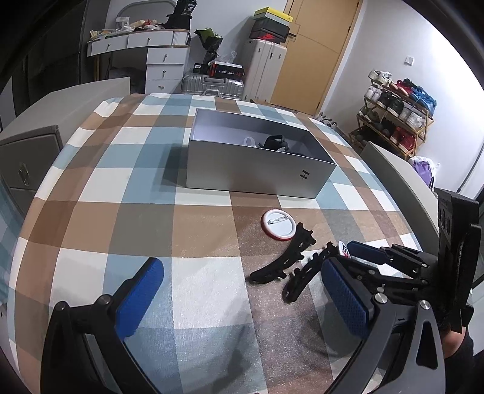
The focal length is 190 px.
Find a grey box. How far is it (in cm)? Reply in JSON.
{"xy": [220, 160], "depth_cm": 19.1}
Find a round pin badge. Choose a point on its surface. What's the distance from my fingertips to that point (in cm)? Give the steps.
Where the fingertips would meet: pixel (241, 255), depth ≈ 13.1 cm
Round pin badge: pixel (278, 223), depth ≈ 20.7 cm
Forward = object depth − fingertip depth = 20.7 − 13.1 = 7.6 cm
Right of the fingertips ≈ 4.1 cm
Down from the fingertips ≈ -1.6 cm
Straight-line distance = √(forward² + right² + down²) = √(7.6² + 4.1² + (-1.6)²) = 8.8 cm
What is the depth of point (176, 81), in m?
1.270
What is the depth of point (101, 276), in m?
0.120
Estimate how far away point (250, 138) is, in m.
0.276
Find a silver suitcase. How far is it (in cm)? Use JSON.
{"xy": [194, 84], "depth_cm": 113.4}
